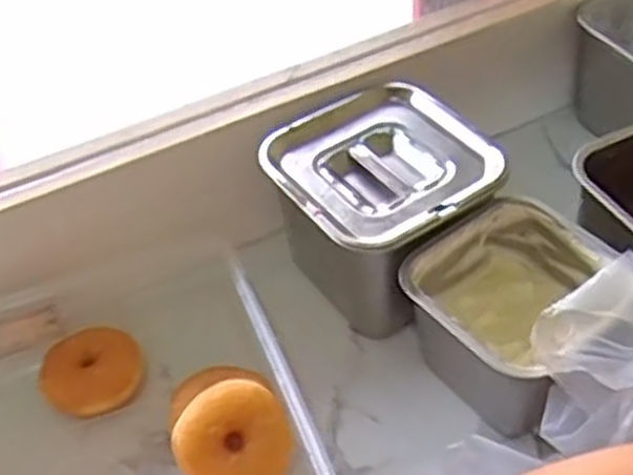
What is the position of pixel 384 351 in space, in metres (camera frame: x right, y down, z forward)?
(0.048, 0.080, 0.579)

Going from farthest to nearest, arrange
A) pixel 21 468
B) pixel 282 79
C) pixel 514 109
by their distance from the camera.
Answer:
pixel 514 109, pixel 282 79, pixel 21 468

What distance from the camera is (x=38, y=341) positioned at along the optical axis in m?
0.581

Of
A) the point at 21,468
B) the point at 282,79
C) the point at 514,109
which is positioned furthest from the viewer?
the point at 514,109

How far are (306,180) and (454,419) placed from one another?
186 mm

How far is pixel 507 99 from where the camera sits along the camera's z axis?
788mm

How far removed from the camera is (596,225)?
1.692 ft

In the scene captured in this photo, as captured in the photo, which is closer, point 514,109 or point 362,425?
point 362,425

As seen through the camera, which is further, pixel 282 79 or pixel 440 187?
pixel 282 79

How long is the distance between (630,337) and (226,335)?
0.291 m

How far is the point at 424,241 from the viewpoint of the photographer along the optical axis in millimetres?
522

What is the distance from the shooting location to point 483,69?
0.766 metres

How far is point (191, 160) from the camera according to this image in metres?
0.659

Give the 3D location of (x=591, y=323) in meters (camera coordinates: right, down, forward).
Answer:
(0.151, 0.047, 0.451)

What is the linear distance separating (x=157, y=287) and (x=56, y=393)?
0.134m

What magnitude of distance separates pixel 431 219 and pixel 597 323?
12.2 cm

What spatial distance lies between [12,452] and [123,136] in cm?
22.6

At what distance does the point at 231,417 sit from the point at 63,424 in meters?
0.127

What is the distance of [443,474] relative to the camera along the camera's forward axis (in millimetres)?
461

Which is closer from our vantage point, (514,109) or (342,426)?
(342,426)

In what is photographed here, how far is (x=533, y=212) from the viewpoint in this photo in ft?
1.783

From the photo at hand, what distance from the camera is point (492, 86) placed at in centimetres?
78.0

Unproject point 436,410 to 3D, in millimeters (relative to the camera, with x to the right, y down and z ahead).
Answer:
(79, 114, 544)
